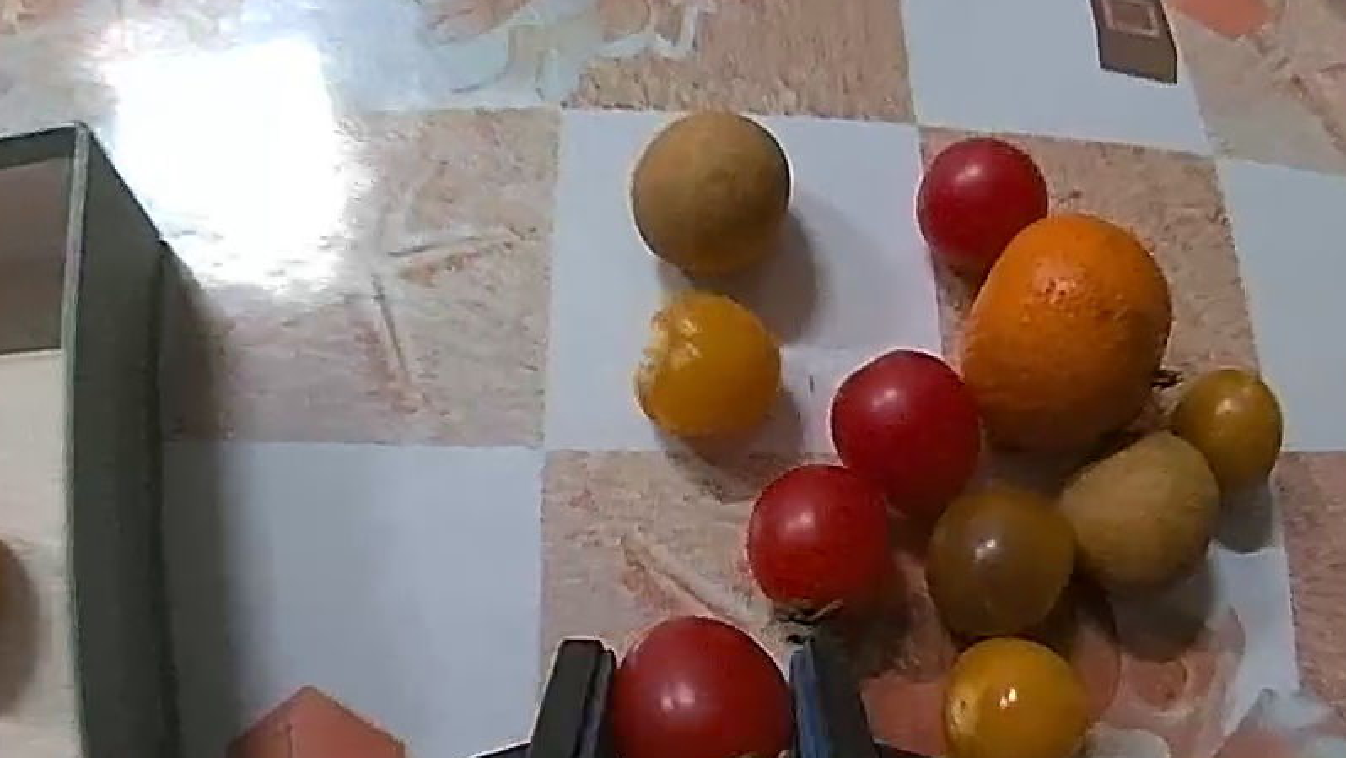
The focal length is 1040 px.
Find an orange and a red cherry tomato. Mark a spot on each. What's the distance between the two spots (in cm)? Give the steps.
Orange: pixel (1075, 306), depth: about 14.2 cm
Red cherry tomato: pixel (906, 427), depth: about 15.0 cm
Difference across the image: about 2.9 cm
Depth difference = 15.0 - 14.2 = 0.8 cm
Distance = sqrt(difference across the image^2 + depth difference^2) = sqrt(2.9^2 + 0.8^2) = 3.0 cm
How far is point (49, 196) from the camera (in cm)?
14.5
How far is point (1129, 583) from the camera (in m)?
0.148
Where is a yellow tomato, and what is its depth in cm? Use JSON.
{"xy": [1017, 709], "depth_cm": 13.8}
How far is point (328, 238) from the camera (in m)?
0.171
